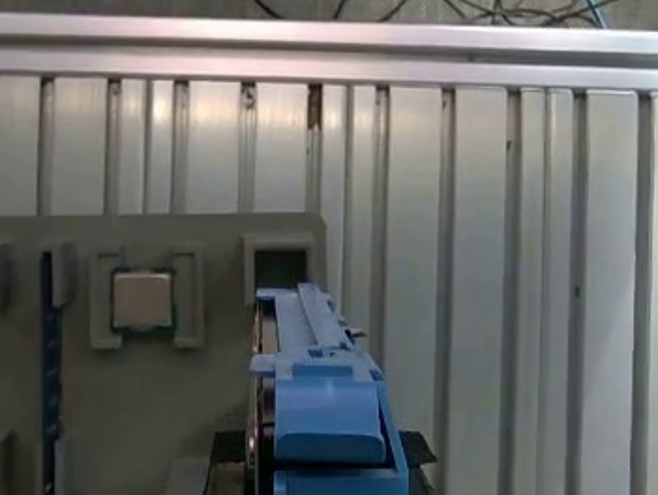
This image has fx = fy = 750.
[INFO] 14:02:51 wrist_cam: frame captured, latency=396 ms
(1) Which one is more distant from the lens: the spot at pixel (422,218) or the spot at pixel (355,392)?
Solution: the spot at pixel (422,218)
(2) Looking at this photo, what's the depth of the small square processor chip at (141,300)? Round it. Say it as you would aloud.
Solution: forty-two centimetres
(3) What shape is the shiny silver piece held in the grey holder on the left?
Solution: Square with rounded corners
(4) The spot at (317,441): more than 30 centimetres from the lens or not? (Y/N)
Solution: N
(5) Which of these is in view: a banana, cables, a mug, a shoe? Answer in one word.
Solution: Cables
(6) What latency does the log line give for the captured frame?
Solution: 396 ms
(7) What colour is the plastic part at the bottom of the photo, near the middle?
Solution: Light blue
